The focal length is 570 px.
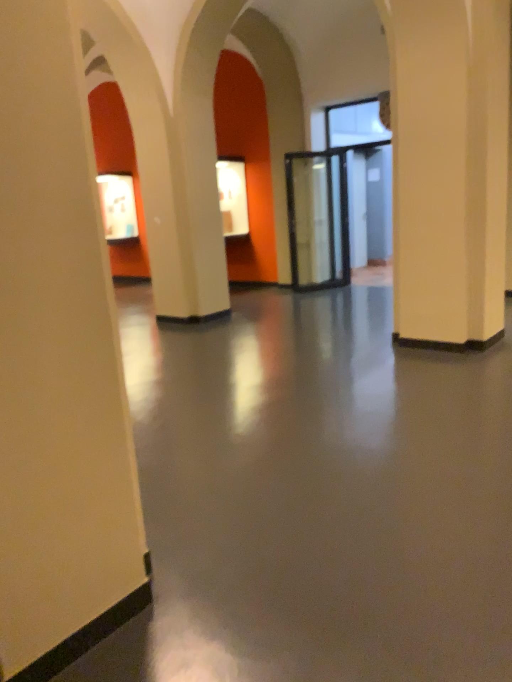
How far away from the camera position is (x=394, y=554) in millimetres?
2262

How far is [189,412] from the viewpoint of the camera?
3.98m

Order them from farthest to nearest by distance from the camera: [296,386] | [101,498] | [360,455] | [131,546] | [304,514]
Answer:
[296,386], [360,455], [304,514], [131,546], [101,498]

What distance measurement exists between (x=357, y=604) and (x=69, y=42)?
2048 mm

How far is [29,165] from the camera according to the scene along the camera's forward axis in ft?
5.17

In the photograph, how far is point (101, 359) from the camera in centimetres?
183

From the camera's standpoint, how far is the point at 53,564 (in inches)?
68.7

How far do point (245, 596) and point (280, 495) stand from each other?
2.46 ft

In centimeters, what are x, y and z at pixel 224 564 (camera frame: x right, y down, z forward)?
(-12, 92, 227)

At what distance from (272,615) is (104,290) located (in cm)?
124

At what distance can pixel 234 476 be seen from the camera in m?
3.01

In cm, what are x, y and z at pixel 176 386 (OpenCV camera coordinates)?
(-63, 42, 457)

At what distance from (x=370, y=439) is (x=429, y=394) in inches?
35.9

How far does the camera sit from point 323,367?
4.84m

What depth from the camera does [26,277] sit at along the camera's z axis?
160 centimetres

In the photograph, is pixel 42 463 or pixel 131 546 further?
pixel 131 546

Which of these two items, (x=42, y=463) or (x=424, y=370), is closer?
(x=42, y=463)

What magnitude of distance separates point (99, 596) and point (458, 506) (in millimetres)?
1582

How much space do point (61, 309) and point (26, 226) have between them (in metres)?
0.26

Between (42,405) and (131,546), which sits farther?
(131,546)

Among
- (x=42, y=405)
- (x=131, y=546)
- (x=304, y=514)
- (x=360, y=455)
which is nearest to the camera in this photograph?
(x=42, y=405)

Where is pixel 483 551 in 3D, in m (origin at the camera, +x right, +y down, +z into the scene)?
(0.89, 0.85, 2.24)

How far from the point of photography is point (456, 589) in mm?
2043
